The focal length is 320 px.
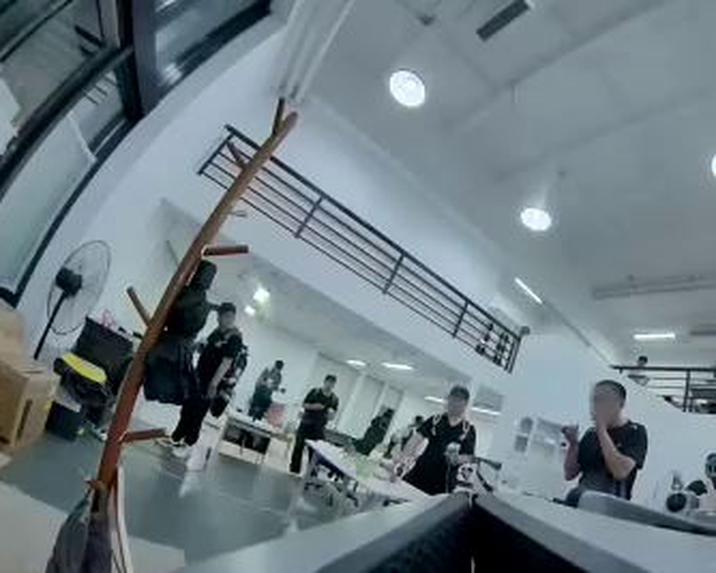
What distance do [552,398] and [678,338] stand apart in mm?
5613

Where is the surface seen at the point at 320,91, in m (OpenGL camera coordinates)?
(-0.717, 3.065, -5.027)

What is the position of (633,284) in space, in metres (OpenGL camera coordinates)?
(5.876, 0.260, -5.390)

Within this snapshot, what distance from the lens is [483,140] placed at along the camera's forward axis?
497.7cm

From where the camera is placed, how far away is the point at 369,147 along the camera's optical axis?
525.3 cm

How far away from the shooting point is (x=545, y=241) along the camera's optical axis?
6.005 meters

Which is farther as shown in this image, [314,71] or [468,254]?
[468,254]

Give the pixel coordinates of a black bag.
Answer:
(80,556)

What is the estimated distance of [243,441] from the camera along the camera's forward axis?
3.914m

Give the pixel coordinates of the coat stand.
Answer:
(144, 355)

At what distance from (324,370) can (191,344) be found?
6.218 m

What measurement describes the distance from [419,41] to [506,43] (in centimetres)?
123.2

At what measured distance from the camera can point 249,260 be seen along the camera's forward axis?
465.3cm

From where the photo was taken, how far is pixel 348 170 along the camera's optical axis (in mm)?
5039

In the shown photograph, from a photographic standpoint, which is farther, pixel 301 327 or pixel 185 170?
pixel 301 327

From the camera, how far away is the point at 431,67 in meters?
4.418

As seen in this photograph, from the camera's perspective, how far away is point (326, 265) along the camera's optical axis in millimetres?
4583

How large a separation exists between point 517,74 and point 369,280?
11.999 ft

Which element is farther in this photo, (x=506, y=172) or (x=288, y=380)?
(x=288, y=380)
